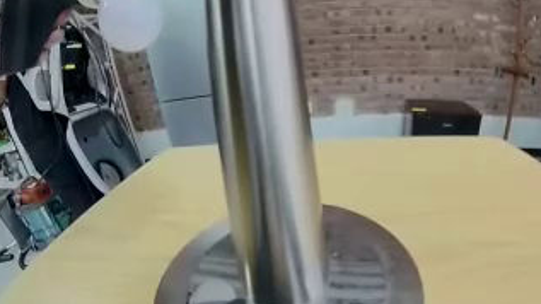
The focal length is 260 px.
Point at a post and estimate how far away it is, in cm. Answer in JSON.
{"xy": [258, 94], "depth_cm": 7.9}
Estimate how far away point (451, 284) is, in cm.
15.4
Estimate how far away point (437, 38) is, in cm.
155.4
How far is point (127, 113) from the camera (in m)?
2.039
